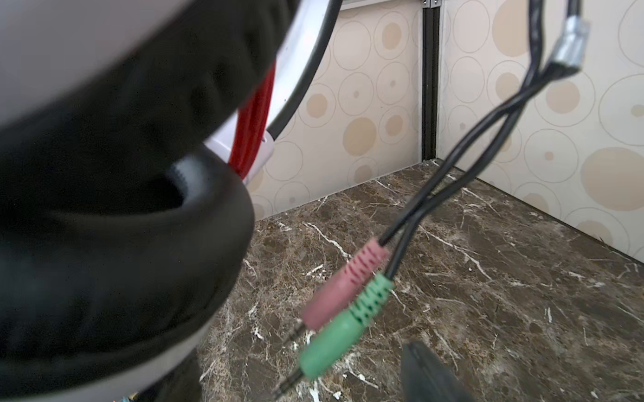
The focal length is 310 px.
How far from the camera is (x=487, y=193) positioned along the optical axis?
0.740 metres

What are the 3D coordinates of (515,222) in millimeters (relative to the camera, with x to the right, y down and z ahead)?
(379, 37, 647)

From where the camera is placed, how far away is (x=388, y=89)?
83.9cm

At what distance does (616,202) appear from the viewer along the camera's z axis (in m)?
0.570

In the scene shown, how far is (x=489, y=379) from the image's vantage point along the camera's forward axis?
0.419 m

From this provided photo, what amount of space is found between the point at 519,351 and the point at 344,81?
2.016 feet

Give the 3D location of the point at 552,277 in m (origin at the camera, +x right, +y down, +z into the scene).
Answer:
(0.366, 0.112, 0.531)

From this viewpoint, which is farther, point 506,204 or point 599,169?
point 506,204

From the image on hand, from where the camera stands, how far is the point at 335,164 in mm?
873

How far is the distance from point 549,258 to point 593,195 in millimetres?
149

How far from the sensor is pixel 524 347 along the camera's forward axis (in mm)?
447

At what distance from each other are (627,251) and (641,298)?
0.413 ft

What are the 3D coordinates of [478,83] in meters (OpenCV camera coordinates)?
(0.364, -0.262, 0.742)

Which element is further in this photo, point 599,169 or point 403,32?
point 403,32

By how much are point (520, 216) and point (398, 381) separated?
422 mm

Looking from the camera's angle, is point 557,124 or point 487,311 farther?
point 557,124

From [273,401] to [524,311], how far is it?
37.8cm

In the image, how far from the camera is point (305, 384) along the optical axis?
440mm

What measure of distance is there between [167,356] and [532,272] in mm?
614

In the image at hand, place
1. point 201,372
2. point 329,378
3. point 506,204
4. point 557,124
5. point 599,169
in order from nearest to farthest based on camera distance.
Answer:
point 329,378 → point 201,372 → point 599,169 → point 557,124 → point 506,204

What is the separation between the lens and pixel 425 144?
0.942 metres

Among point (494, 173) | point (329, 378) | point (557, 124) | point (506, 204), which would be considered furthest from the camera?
point (494, 173)

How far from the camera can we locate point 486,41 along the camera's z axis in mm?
687
